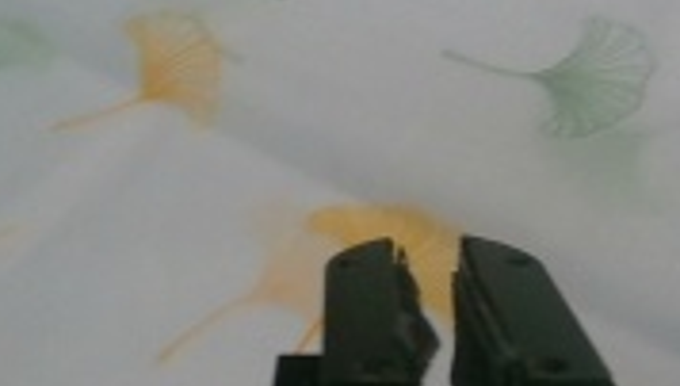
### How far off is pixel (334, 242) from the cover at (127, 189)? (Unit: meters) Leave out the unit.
0.069

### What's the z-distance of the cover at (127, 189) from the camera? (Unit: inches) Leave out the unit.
9.9

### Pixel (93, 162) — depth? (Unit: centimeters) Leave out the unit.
26.0

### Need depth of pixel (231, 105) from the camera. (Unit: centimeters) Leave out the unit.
26.7

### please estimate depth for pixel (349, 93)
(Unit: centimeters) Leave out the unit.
26.1

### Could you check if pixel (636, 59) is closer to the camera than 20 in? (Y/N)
Y

